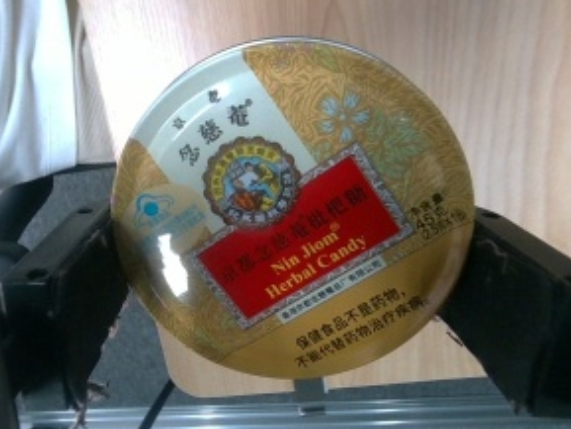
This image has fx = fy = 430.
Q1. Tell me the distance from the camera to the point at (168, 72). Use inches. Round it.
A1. The point at (168, 72) sits about 9 in away.

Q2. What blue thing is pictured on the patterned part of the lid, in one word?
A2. Flower

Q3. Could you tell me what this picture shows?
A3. A round, mostly gold tin of Nin Jiom Herbal Candy is held between two black gripper jaws, with a light wooden surface behind it.

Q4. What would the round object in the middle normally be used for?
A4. It is used for storing herbal candy.

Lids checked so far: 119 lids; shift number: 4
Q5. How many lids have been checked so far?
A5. So far, 119 lids have been checked.

